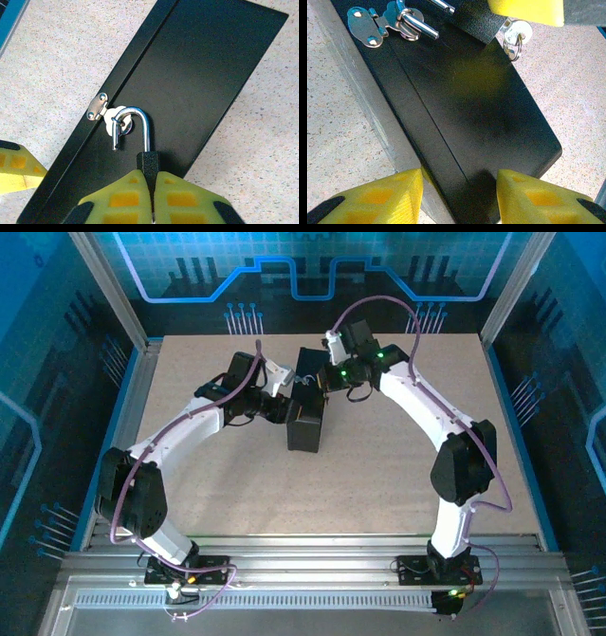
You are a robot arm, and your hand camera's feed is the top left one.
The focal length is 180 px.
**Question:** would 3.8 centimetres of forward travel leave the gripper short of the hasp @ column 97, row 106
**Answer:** yes

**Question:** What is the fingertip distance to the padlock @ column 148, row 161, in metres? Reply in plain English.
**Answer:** From the end effector fingertips to the padlock @ column 148, row 161 it is 0.01 metres.

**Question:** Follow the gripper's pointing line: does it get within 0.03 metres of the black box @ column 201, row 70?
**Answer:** no

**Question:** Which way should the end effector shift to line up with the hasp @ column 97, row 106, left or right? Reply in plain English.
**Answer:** To center on the hasp @ column 97, row 106, the arm must translate left.

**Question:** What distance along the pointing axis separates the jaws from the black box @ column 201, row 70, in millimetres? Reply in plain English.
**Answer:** Only counting the approach direction, the black box @ column 201, row 70 is forward of the fingertip plane by 50 millimetres.

